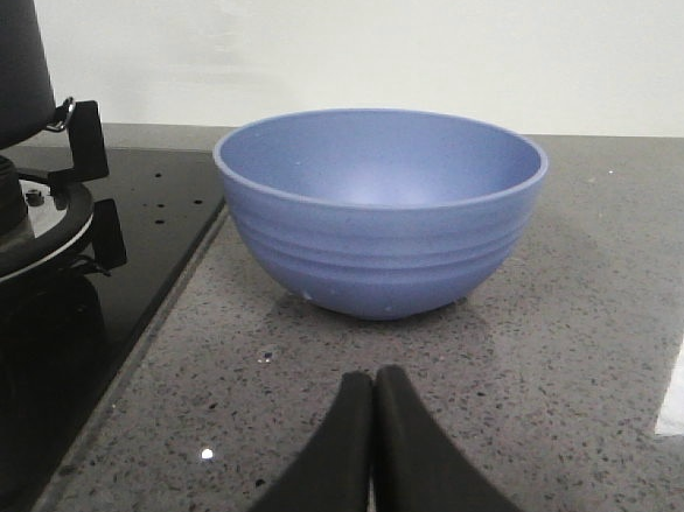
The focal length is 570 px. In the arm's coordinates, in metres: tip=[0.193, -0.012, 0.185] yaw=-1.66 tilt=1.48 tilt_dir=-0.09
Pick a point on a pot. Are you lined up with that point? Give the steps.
Pot: pixel (27, 98)
Spot straight below the gripper: below the picture
Gap right in the picture ≈ -0.167 m
Gap up in the picture ≈ 0.194 m
Picture right, in the arm's axes = (cos(yaw), sin(yaw)) = (cos(-1.66), sin(-1.66)) = (-0.089, -0.996)
Picture up, in the arm's axes = (-sin(yaw), cos(yaw)) = (0.996, -0.089)
Move = gap right × picture right + gap up × picture up = -0.167 × (-0.089, -0.996) + 0.194 × (0.996, -0.089) = (0.208, 0.149) m
New position = tip + move = (0.193, -0.012) + (0.208, 0.149) = (0.401, 0.137) m
Length of the move = √(0.208² + 0.149²) = 0.256 m
Lined up (within 0.02 m)? 0.256 ≥ 0.02, so no
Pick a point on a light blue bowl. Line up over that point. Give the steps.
Light blue bowl: pixel (379, 212)
Spot straight below the gripper: below the picture
Gap right in the picture ≈ 0.002 m
Gap up in the picture ≈ 0.092 m
Picture right, in the arm's axes = (cos(yaw), sin(yaw)) = (cos(-1.66), sin(-1.66)) = (-0.089, -0.996)
Picture up, in the arm's axes = (-sin(yaw), cos(yaw)) = (0.996, -0.089)
Move = gap right × picture right + gap up × picture up = 0.002 × (-0.089, -0.996) + 0.092 × (0.996, -0.089) = (0.091, -0.010) m
New position = tip + move = (0.193, -0.012) + (0.091, -0.010) = (0.284, -0.022) m
Length of the move = √(0.091² + (-0.010)²) = 0.092 m
Lined up already (within 0.02 m)? 0.092 ≥ 0.02, so no
